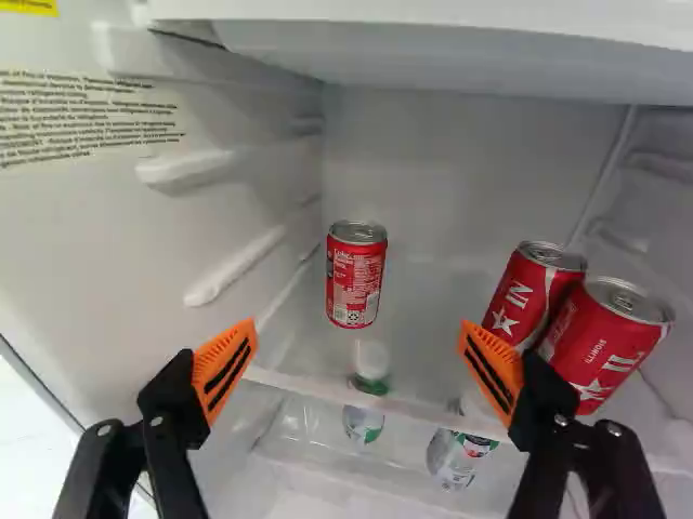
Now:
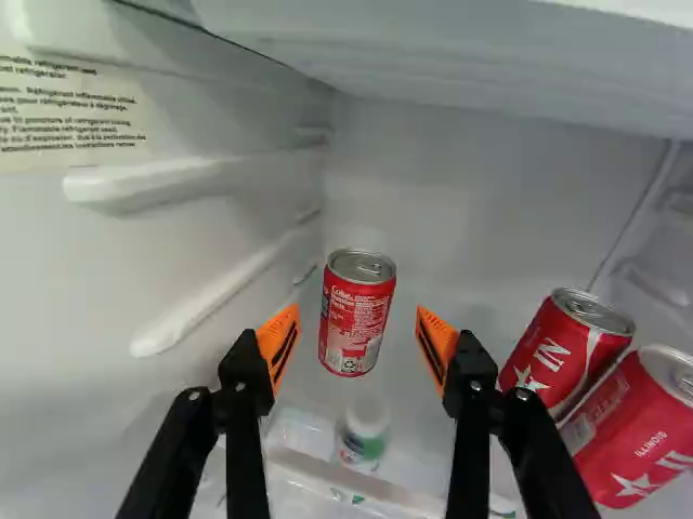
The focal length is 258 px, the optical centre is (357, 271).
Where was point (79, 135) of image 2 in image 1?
[144, 134]
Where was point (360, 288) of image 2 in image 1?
[357, 248]
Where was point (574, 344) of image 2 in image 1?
[535, 282]
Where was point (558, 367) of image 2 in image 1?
[524, 303]
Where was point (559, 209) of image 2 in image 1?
[533, 176]
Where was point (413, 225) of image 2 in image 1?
[404, 201]
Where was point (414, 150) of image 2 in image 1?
[400, 132]
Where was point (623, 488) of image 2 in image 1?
[580, 394]
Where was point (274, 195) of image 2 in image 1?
[279, 179]
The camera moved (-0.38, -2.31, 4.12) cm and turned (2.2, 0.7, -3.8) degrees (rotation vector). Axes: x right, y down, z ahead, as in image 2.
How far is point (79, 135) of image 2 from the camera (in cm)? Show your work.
Match in image 1: (144, 134)
Lens distortion: too large to triangulate
Estimated depth ≈ 9.3 cm
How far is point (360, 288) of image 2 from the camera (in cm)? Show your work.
Match in image 1: (357, 248)
Lens distortion: small
Corrected for the turn = (357, 248) rotated by (-2.2, -0.7, 3.8) degrees = (355, 258)
Shift in y = 258 - 288 = -30 px
Pixels from centre = 258 - 271 = -13 px
Depth = (focal length × move down - pixels from centre × move ahead) / shift = (258 × (-2.31) - (-13) × 4.12) / (-30) = (-595.98 - (-53.56)) / (-30) = -542.42 / (-30) = 18.1 cm
